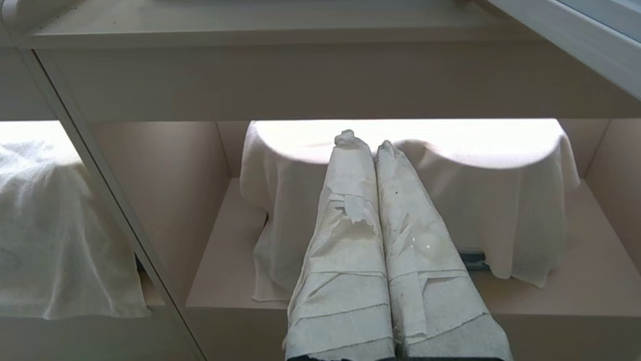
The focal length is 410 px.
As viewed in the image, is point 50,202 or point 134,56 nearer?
point 134,56

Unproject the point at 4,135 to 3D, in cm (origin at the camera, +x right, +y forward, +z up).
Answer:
(-59.6, 80.6, 8.4)

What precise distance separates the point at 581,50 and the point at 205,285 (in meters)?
0.698

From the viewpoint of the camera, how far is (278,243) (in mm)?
717

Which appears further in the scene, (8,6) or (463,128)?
(463,128)

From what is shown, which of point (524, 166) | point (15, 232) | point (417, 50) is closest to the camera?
point (417, 50)

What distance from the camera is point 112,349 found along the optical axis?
0.880 m

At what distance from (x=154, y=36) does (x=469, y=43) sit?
29.1 cm

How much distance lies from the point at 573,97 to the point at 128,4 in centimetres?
47.4

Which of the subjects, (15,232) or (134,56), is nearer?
(134,56)

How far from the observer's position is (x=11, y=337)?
870mm

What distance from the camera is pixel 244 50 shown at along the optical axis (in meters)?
0.399

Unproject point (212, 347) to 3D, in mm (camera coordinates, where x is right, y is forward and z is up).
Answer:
(-216, 842, -337)

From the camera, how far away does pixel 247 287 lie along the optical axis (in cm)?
76.3

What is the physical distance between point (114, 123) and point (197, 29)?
0.723ft

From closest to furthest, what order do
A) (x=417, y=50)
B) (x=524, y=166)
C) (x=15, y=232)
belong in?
(x=417, y=50) < (x=524, y=166) < (x=15, y=232)

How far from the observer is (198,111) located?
0.457 meters

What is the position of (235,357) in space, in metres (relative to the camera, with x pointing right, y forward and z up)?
(-0.175, 0.863, -0.366)

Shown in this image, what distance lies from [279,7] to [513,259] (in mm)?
524

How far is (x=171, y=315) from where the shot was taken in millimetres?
764

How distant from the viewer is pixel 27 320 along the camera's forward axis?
2.661 feet

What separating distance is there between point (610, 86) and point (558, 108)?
1.93 inches

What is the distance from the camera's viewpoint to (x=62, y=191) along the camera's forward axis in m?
0.712
